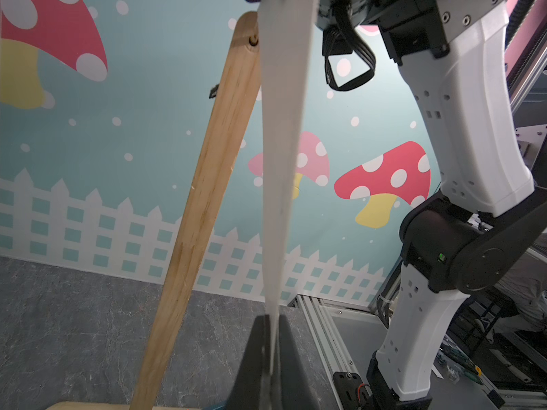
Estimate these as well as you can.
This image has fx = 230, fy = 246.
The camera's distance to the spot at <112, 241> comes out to 51cm.
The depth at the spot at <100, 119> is 42cm.
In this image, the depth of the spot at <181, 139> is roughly 46cm.
